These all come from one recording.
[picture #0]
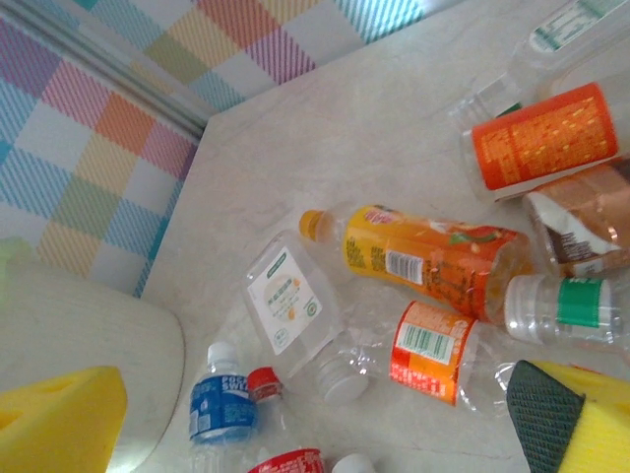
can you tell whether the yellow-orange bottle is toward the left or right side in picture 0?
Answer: Right
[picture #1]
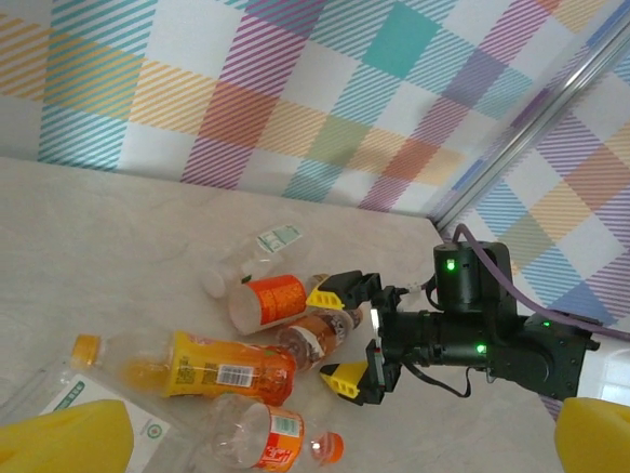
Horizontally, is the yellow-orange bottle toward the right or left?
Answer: Left
